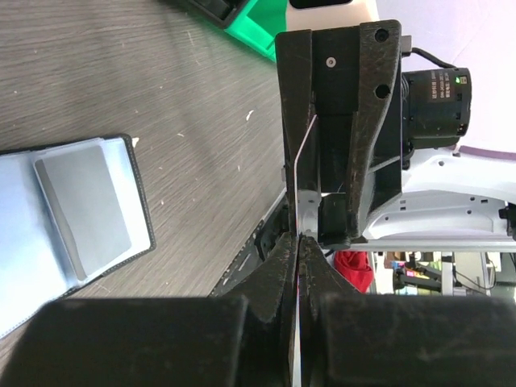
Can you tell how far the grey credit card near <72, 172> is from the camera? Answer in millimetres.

233

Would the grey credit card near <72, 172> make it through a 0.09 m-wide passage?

Yes

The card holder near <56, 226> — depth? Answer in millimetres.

223

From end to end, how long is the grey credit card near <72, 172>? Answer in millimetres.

84

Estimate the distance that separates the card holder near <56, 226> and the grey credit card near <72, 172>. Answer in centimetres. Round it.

4

